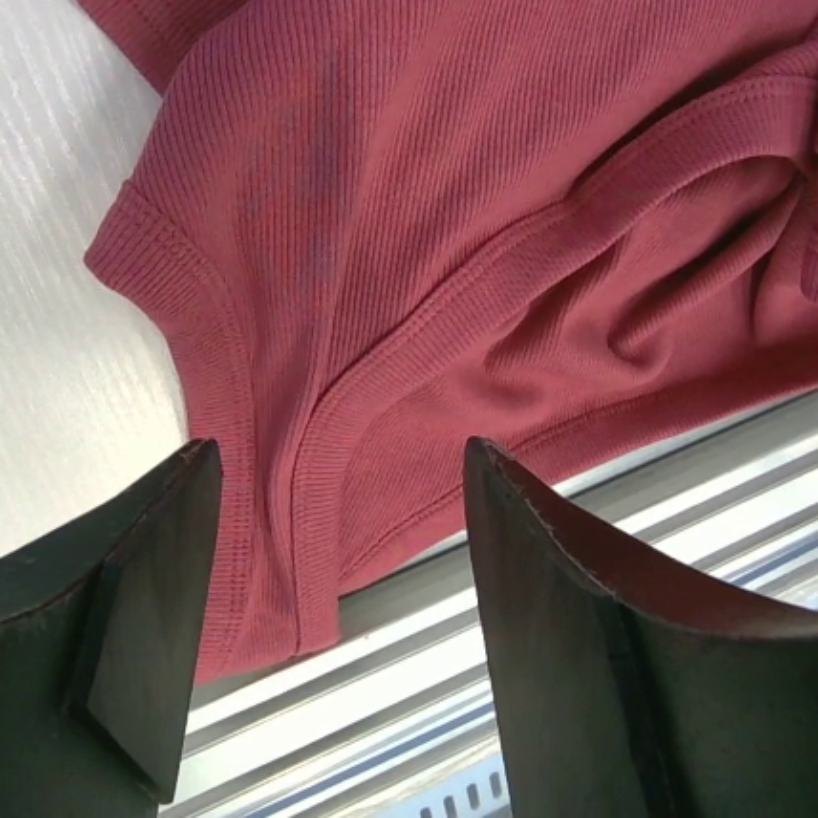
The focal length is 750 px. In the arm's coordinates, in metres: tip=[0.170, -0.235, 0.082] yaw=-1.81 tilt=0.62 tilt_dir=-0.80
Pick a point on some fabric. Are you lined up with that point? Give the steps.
Fabric: at (560, 178)
Going straight down, the gripper lands at: (269, 365)
Error right in the picture ~ 0.081 m
Error up in the picture ~ 0.045 m
Picture right, in the arm's axes = (cos(yaw), sin(yaw)) = (cos(-1.81), sin(-1.81)) = (-0.237, -0.972)
Picture up, in the arm's axes = (-sin(yaw), cos(yaw)) = (0.972, -0.237)
Move = error right * picture right + error up * picture up = 0.081 * (-0.237, -0.972) + 0.045 * (0.972, -0.237) = (0.025, -0.089) m
Goal = tip + move = (0.170, -0.235) + (0.025, -0.089) = (0.195, -0.324) m
Distance to move = sqrt(0.025**2 + (-0.089)**2) = 0.092 m
Lined up (within 0.02 m)? 0.092 >= 0.02, so no
